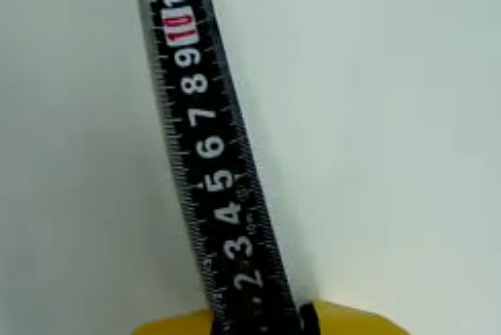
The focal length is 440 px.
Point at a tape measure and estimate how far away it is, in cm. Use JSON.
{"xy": [210, 155], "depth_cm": 12.0}
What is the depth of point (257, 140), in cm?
13.8
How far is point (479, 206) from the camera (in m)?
0.130
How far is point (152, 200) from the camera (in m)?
0.136
